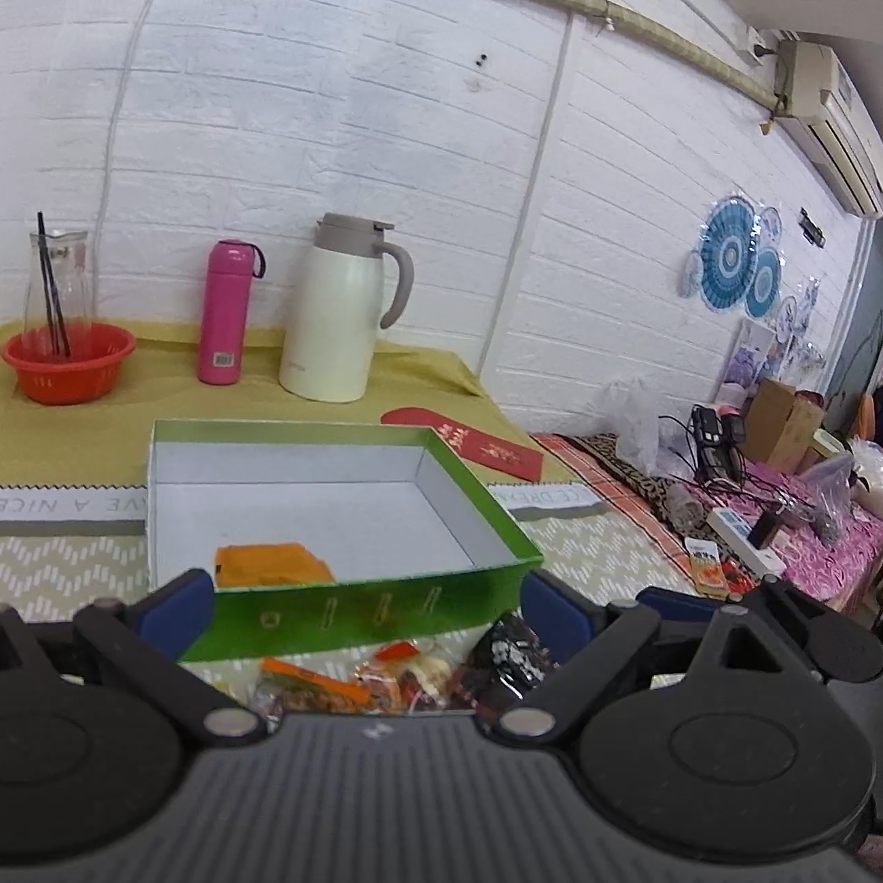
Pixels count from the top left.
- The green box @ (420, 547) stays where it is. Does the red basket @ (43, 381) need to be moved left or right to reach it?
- right
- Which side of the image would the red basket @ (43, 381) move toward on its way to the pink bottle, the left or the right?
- right
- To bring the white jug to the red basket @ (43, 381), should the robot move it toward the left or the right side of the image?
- left
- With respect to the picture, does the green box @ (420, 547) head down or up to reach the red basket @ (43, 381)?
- up
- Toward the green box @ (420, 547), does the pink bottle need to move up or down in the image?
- down
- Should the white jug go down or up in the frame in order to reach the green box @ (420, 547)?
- down
